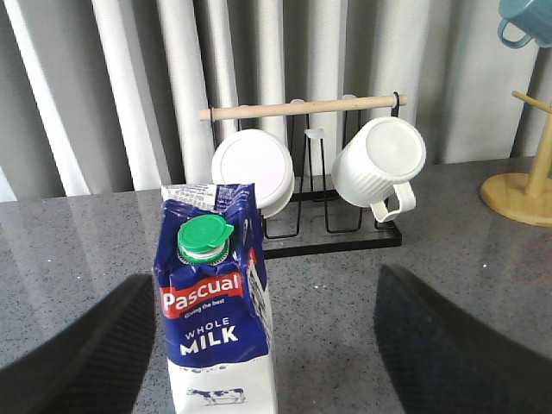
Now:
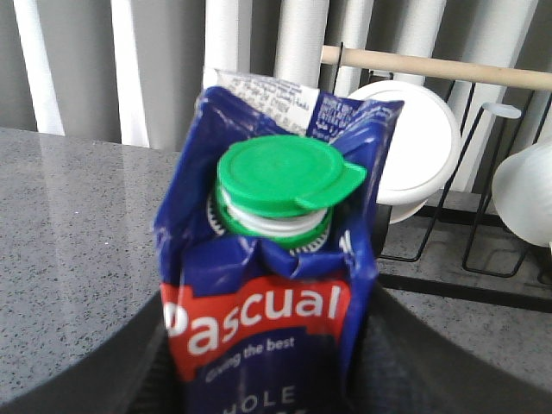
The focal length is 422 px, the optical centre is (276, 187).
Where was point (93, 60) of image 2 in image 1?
[25, 136]
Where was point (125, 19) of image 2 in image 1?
[46, 103]
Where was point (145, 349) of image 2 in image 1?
on the gripper
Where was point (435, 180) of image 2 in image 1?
[281, 187]
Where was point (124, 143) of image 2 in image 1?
[67, 195]
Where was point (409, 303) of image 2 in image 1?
[295, 263]
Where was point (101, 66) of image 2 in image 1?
[32, 139]
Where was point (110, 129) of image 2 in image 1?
[52, 186]
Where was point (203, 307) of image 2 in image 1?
moved
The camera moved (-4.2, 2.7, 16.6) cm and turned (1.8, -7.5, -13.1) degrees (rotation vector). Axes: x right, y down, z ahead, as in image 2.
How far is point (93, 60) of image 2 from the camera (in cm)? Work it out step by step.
Match in image 1: (25, 136)
Lens distortion: small
Without the rotation = (25, 136) rotated by (-1.8, 7.5, 13.1) degrees = (110, 106)
Disparity in y = 106 - 60 = 46 px
Pixels from centre = 106 - 187 = -81 px
Depth = (focal length * move down - pixels from centre * move ahead) / disparity = (422 * 2.7 - (-81) * 16.6) / 46 = (1139.4 - (-1344.6)) / 46 = 2484 / 46 = 54.0 cm
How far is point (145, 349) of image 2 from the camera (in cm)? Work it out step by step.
Match in image 1: it moves with the camera, so can't triangulate
Depth: about 7.4 cm
